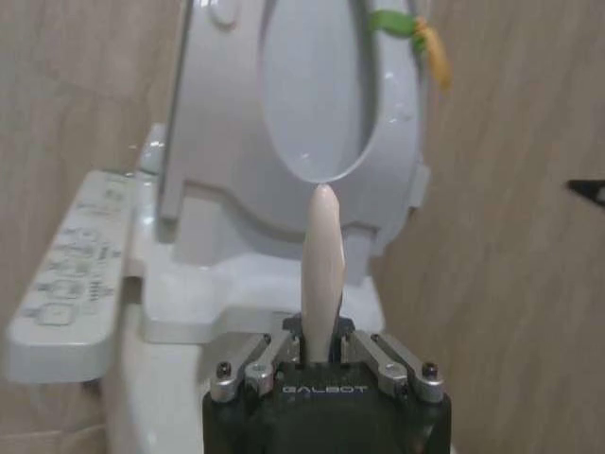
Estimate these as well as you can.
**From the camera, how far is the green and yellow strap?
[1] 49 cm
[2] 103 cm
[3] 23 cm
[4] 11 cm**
[1] 49 cm

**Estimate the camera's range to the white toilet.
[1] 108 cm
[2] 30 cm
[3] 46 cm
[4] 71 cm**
[3] 46 cm

